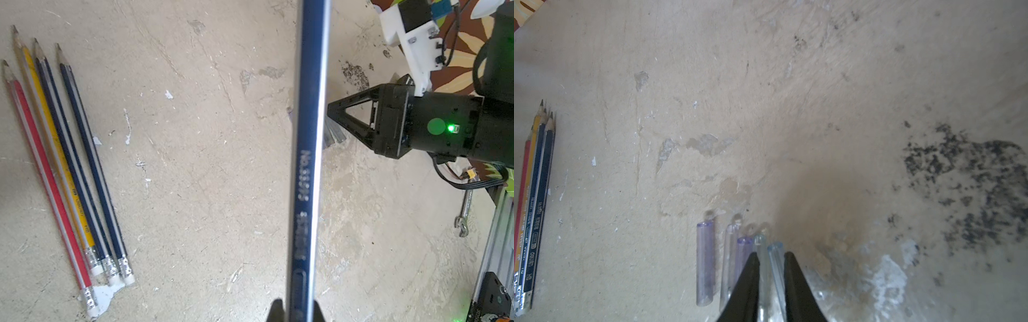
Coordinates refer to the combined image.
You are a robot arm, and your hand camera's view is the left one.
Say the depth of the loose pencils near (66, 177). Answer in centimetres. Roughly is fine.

22 cm.

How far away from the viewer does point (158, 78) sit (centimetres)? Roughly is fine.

27 cm.

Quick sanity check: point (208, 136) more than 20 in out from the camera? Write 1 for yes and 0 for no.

0

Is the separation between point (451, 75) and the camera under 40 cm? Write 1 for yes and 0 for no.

0

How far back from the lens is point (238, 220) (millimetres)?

270 mm.

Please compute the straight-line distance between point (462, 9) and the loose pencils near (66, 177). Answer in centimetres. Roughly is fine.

60 cm.

